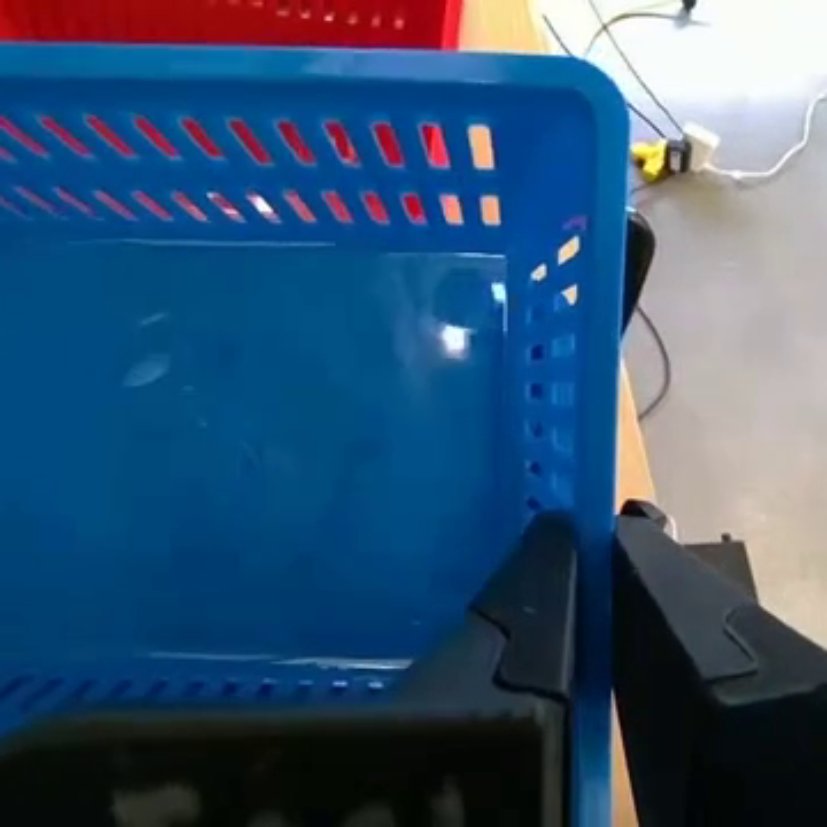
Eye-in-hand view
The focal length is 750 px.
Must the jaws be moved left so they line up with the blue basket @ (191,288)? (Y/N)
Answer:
Y.
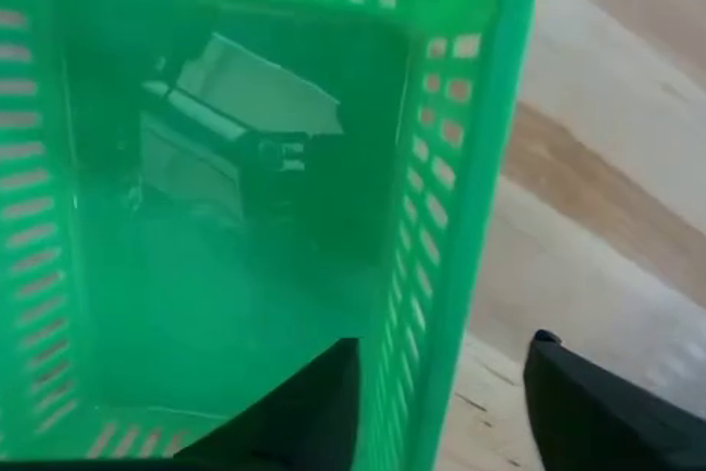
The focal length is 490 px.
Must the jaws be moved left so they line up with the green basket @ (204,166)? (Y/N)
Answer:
Y.
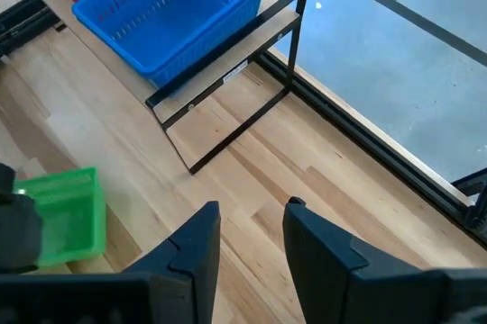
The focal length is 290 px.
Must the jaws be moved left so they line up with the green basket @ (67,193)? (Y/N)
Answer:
Y.
